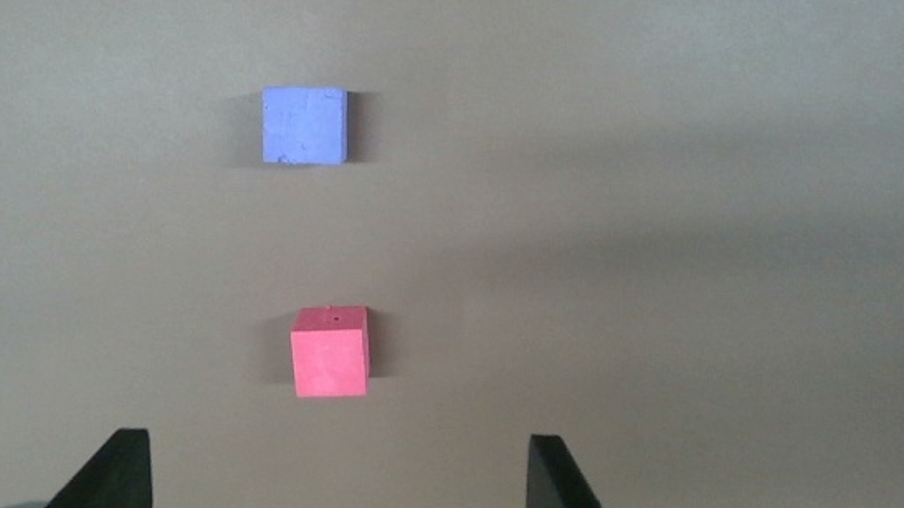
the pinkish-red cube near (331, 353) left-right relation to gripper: left
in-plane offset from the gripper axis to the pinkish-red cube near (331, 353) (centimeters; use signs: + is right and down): (-3.1, 7.3)
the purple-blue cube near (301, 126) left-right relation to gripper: left
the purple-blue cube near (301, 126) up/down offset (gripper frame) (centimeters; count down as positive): -11.2
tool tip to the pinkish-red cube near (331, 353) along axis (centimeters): 36.4
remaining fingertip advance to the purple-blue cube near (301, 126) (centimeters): 34.4
